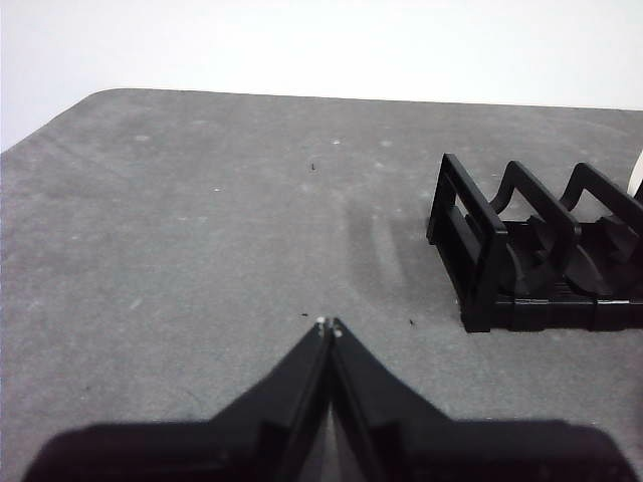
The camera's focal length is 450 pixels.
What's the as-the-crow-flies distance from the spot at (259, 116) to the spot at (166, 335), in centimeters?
Looks like 42.9 centimeters.
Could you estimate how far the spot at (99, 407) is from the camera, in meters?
The spot at (99, 407) sits about 0.243 meters away.
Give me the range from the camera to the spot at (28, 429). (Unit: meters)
Depth: 0.230 meters.
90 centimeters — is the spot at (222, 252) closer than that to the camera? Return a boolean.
true
